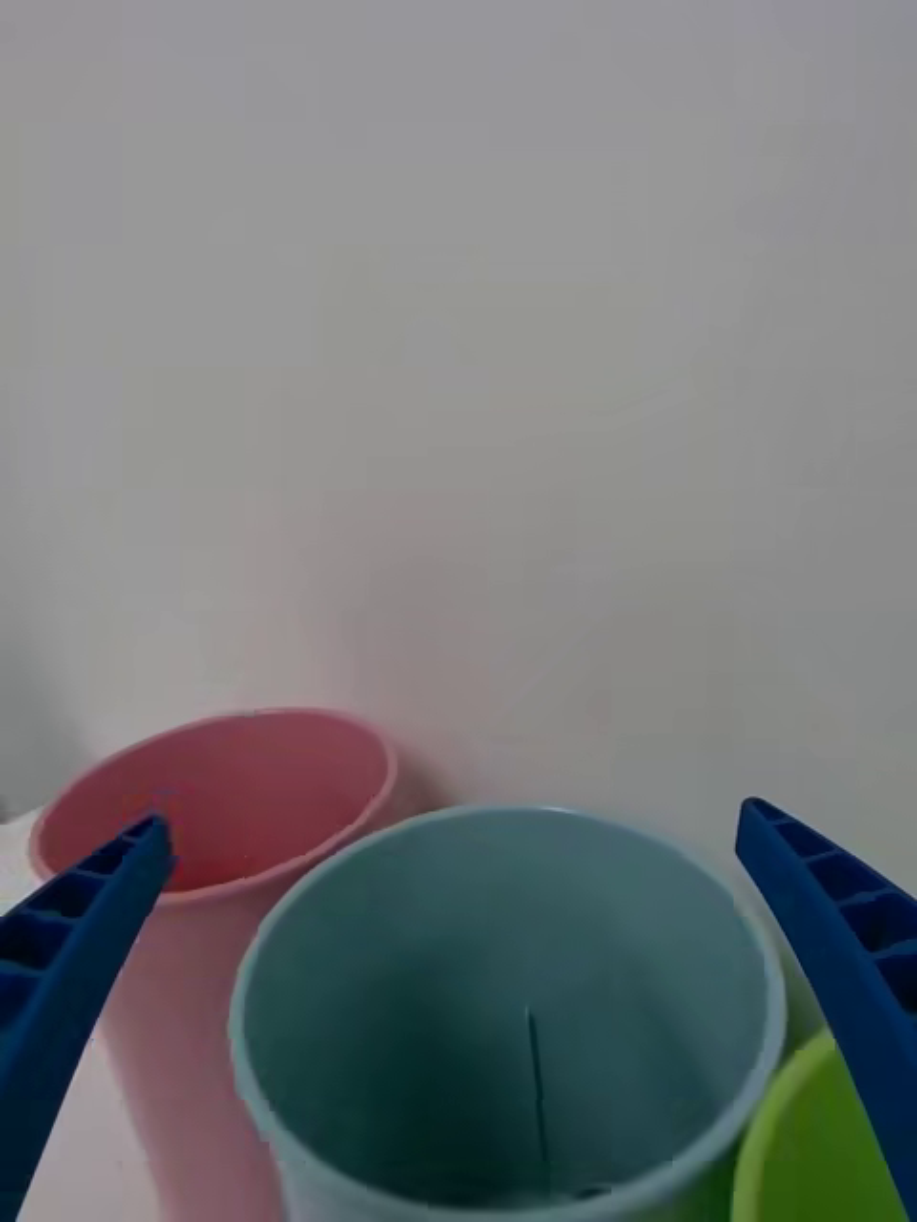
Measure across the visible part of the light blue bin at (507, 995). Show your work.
True size ≈ 15.6 cm
Edges: (230, 1014), (786, 1014)
Size in pixels = 786 − 230 = 556 px
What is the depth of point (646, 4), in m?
0.212
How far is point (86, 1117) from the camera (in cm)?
43.9
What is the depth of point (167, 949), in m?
0.280
